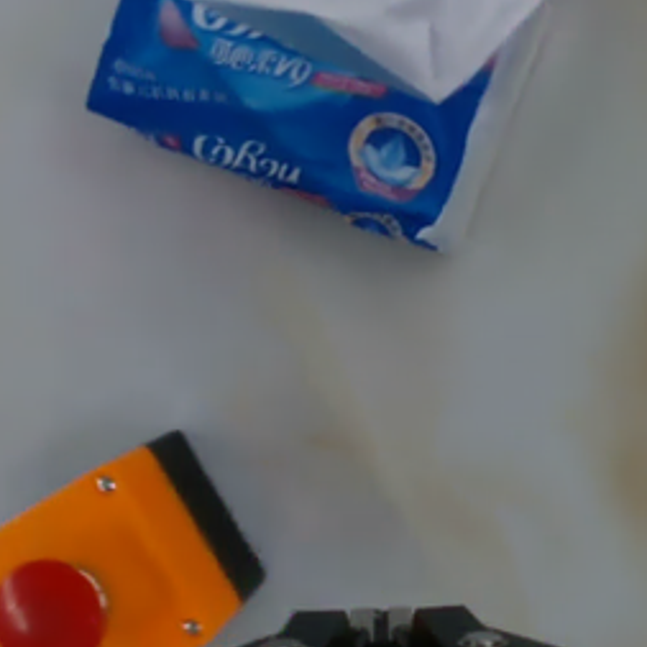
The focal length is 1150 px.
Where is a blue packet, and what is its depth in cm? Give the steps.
Position in the image: (377, 152)
Opposite edges: (119, 11), (497, 137)
Apparent size = √((497 − 119)² + (137 − 11)²) = 398 px
True size ≈ 13.4 cm
Distance = focal length × true size / apparent size = 1150 × 13.4 / 398 = 38.7 cm
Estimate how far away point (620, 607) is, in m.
0.429
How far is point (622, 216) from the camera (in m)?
0.412
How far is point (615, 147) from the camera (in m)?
0.410
